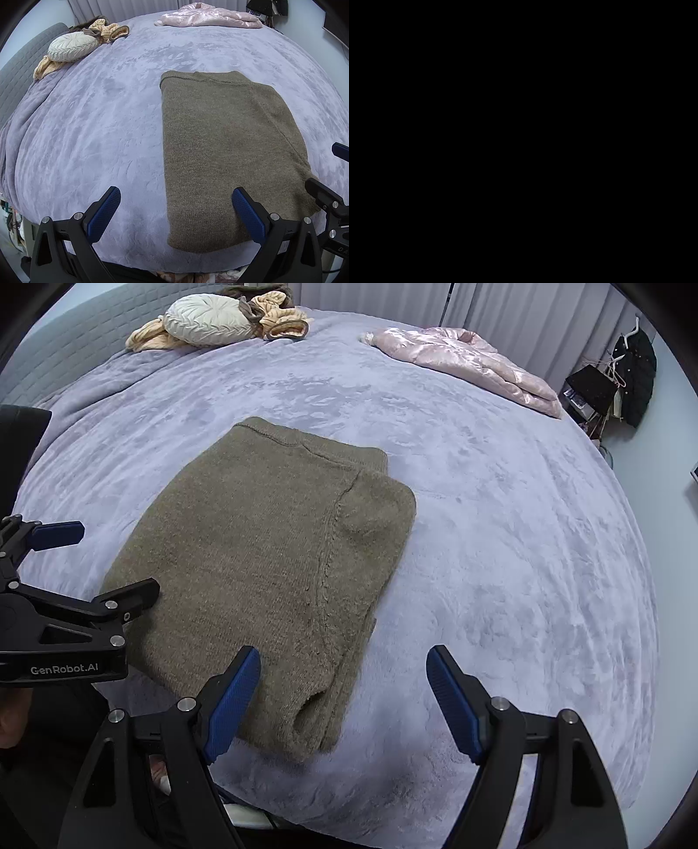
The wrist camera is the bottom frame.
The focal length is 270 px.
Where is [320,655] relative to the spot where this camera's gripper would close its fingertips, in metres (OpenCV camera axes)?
(-0.012, 0.004, 0.011)

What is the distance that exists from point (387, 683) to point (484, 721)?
116 mm

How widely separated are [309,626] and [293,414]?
331 mm

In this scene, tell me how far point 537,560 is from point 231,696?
1.010 feet

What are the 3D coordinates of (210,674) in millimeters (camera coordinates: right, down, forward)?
(-73, 53, 130)

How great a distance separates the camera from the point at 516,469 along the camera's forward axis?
0.325 meters

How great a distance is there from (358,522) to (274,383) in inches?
15.85

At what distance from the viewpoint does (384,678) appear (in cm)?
17.7

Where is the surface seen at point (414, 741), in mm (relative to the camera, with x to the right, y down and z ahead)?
(51, 113, 157)

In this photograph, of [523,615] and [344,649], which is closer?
[344,649]

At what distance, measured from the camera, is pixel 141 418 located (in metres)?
0.320

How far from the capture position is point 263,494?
0.664 ft

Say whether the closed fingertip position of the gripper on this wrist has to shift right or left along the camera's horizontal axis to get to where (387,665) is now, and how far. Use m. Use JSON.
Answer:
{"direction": "right", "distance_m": 0.031}

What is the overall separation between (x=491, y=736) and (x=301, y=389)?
1.667 ft

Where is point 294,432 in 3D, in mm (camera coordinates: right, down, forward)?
(-51, -162, 259)

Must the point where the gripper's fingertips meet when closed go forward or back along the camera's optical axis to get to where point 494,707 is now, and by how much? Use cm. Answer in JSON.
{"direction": "back", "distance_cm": 6.2}

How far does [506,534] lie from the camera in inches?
10.02

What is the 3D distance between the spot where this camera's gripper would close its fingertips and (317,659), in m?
0.018

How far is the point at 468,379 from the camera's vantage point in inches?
19.41

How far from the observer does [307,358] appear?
45.7 cm

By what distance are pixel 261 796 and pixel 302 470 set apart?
0.885ft

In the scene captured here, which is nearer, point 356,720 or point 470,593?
point 356,720

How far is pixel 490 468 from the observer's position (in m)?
0.314

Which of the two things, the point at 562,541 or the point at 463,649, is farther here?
the point at 562,541

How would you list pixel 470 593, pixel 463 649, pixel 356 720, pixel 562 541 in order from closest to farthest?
pixel 356 720 → pixel 463 649 → pixel 470 593 → pixel 562 541

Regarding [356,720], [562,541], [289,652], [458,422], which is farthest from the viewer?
[458,422]

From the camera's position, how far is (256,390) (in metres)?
0.374
